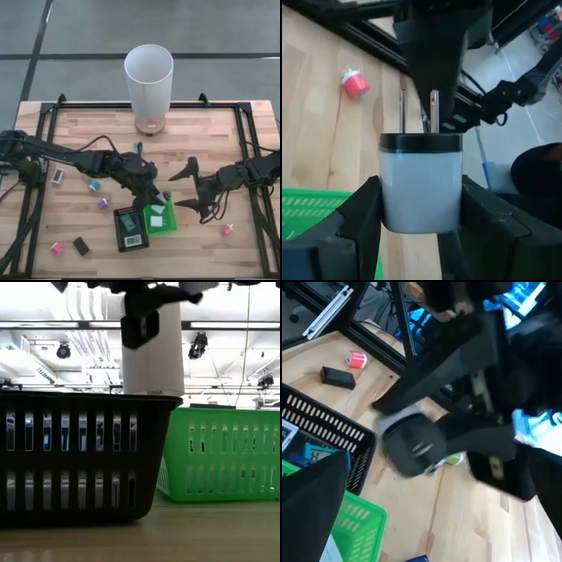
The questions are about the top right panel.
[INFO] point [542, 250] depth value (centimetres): 5
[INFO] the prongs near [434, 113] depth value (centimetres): 11
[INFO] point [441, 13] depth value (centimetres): 16
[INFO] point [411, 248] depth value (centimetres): 35
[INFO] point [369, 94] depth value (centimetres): 43
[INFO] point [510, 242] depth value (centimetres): 6
